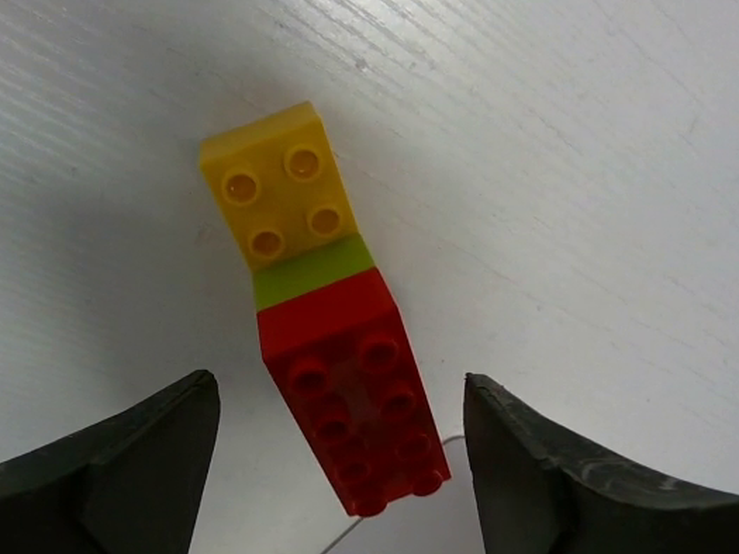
If the picture were mirrored top-to-bottom, would the red lego at pixel (335, 345) then sit nearer the top edge than the lime green brick at pixel (338, 260)? Return JSON.
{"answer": "yes"}
In OpenGL-style texture coordinates with v = 0 at the bottom of the image, which has the greater v, the yellow brick at pixel (270, 170) or the lime green brick at pixel (338, 260)? Return JSON.
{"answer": "the yellow brick"}
